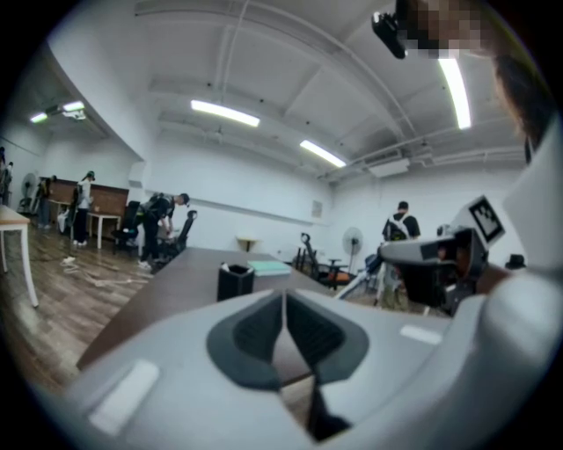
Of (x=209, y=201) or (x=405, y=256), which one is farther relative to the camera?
(x=209, y=201)

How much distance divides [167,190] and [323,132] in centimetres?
386.8

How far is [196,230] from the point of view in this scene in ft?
9.432

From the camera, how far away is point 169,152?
2413 millimetres

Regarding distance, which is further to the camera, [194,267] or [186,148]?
[186,148]

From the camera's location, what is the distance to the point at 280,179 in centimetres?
370.7

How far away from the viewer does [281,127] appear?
2.393 metres

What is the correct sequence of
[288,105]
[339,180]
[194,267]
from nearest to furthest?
[194,267]
[288,105]
[339,180]

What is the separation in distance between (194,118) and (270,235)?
352.1 cm

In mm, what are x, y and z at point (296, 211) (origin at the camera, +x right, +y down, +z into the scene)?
(433, -397, 3960)

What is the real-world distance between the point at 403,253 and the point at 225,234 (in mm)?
3420

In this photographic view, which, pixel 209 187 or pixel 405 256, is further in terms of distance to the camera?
pixel 209 187

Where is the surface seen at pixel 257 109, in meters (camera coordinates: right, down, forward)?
(-0.478, -2.192, 2.032)

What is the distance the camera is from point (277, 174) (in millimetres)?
3668

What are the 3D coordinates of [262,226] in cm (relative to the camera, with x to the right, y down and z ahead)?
(-53.8, 4.9, 355.5)

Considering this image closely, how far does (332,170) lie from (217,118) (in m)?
3.294

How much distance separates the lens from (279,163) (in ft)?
12.097

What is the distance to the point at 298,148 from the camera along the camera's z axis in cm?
321.2

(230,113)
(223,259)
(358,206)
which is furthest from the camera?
(358,206)

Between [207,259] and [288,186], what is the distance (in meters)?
3.384

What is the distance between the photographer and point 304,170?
406.7cm

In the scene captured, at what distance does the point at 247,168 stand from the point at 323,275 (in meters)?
3.088

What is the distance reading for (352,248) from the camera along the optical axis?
11.029ft
